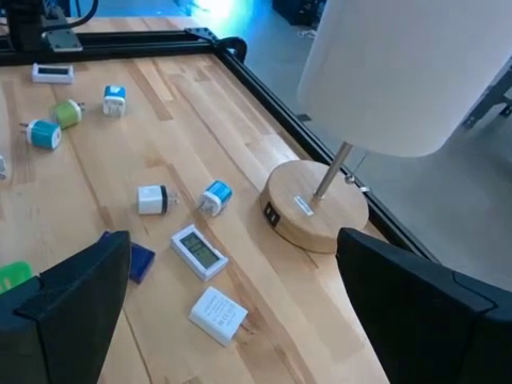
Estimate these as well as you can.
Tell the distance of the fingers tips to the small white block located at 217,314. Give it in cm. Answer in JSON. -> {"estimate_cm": 24.9}
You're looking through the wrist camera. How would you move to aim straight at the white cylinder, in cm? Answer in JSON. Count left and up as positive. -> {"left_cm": -13.8, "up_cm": 5.8}
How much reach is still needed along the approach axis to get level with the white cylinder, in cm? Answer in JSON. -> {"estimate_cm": 18.0}
